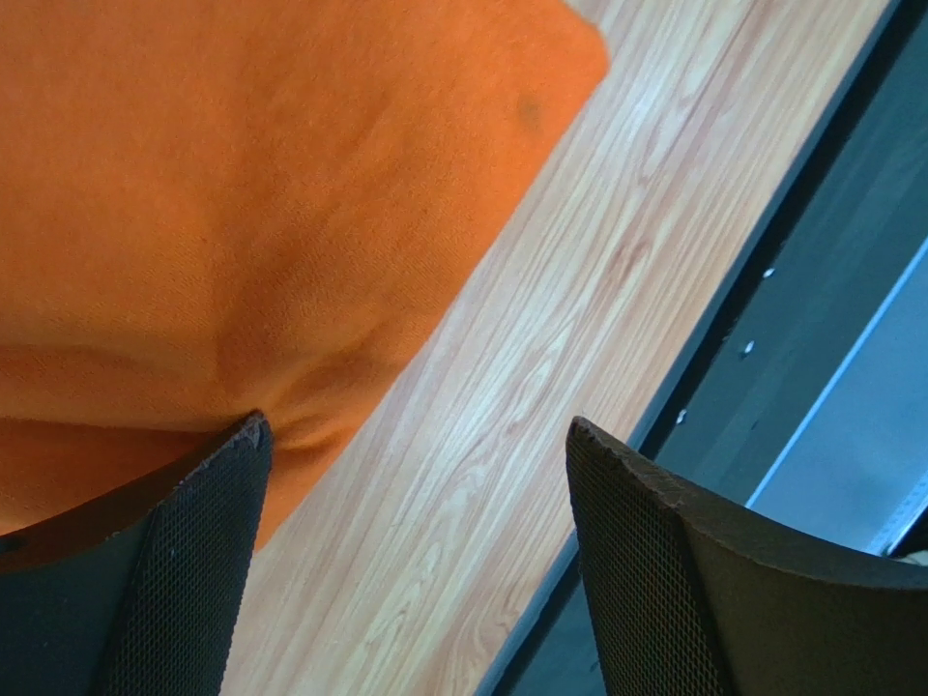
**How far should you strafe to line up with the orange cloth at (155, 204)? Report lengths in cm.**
left 5 cm

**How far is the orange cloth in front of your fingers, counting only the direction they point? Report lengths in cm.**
2 cm

